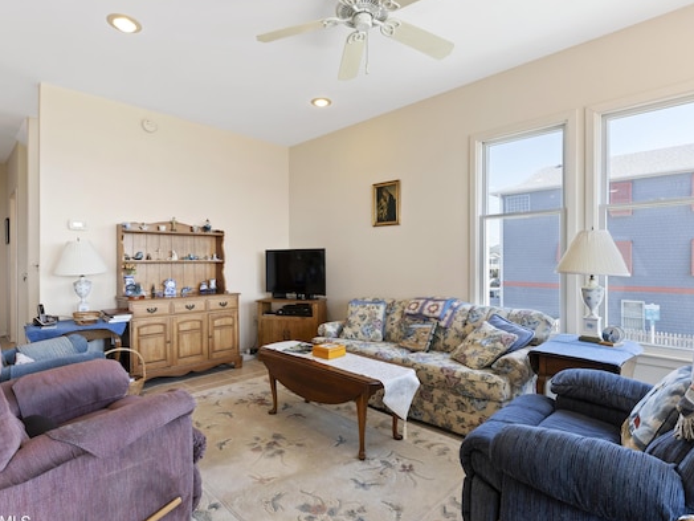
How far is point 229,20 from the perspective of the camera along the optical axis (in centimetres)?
253

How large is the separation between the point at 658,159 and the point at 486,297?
1.58 m

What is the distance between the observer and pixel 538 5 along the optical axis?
7.97 ft

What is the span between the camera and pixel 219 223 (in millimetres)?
4669

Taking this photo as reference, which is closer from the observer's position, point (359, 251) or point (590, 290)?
point (590, 290)

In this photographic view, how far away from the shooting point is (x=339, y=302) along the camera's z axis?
4.77m

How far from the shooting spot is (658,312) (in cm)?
268

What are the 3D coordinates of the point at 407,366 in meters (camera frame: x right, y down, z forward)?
(0.47, 0.83, 2.95)

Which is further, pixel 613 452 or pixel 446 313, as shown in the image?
pixel 446 313

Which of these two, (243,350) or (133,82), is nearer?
(133,82)

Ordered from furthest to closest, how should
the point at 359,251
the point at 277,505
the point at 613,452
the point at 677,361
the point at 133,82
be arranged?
1. the point at 359,251
2. the point at 133,82
3. the point at 677,361
4. the point at 277,505
5. the point at 613,452

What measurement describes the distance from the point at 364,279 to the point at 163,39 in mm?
2953

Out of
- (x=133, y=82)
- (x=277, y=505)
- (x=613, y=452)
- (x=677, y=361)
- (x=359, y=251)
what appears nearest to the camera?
(x=613, y=452)

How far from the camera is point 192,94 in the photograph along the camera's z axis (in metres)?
3.66

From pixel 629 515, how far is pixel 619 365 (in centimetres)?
126

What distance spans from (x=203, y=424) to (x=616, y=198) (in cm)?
352

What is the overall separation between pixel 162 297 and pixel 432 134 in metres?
3.26

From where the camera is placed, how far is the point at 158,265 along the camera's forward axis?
4.17 m

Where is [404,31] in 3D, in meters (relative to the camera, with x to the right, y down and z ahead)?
(0.33, -1.33, 2.22)

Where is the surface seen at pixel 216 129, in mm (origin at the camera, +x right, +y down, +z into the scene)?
(-1610, -1612, 4626)

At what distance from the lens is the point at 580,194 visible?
2949mm

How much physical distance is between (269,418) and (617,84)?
357 centimetres

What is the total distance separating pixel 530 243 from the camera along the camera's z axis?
10.8 feet
